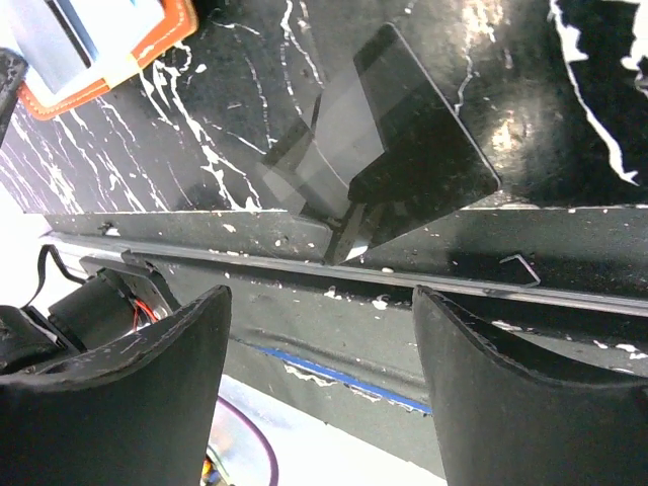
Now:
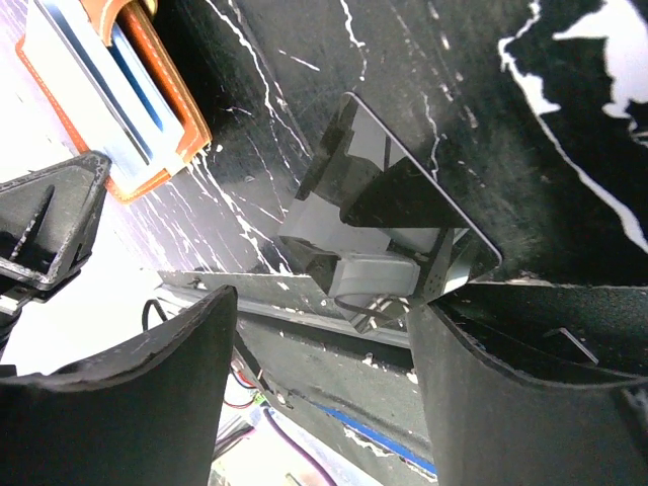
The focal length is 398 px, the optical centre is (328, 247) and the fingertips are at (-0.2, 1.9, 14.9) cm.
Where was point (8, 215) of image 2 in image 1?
out of view
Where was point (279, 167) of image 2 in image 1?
[279, 94]
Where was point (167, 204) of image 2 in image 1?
[97, 131]
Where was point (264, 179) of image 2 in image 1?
[255, 106]
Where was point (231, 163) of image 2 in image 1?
[213, 86]
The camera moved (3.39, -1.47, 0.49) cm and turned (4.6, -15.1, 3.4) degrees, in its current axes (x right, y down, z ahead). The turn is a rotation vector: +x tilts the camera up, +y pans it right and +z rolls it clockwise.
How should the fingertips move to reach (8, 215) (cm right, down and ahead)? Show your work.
Match in image 1: out of view, so can't triangulate
Depth ≈ 23.2 cm
Right of the camera ≈ -18.9 cm
Down from the camera ≈ -1.9 cm
From the fingertips = (right, down, depth) - fingertips = (-18.9, -1.9, 23.2) - (-0.2, 1.9, 14.9) = (-18.7, -3.8, 8.3) cm
Would closing now pinch that exact spot? no
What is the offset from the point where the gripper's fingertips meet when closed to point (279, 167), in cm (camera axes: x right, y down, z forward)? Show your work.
Match in image 1: (279, 94)
Lens distortion: small
Without the rotation = (279, 94) rotated by (-4.6, 15.1, -3.4) degrees = (377, 130)
Parallax in x = 377 - 279 = 98 px
Pixels from centre = 377 - 328 = 49 px
Depth = (focal length · move right - pixels from centre · move ahead) / parallax = (398 · 3.39 - 49 · 0.49) / 98 = (1349.22 - 24.01) / 98 = 1325.21 / 98 = 13.5 cm
Right of the camera = (x - centre x) · depth / focal length = (279 - 328) · 13.5 / 398 = -1.7 cm
Down from the camera = (y - centre y) · depth / focal length = (167 - 247) · 13.5 / 398 = -2.7 cm
From the fingertips = (right, down, depth) - fingertips = (-1.7, -2.7, 13.5) - (-0.2, 1.9, 14.9) = (-1.5, -4.6, -1.4) cm
Would closing now pinch that exact spot? no
